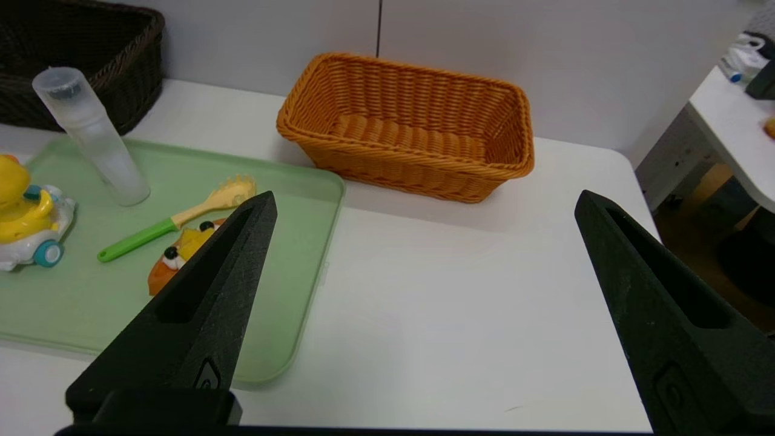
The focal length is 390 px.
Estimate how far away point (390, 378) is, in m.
0.348
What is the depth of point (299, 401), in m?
0.329
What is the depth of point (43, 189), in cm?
39.1
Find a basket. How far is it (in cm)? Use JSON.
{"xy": [415, 129], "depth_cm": 57.1}
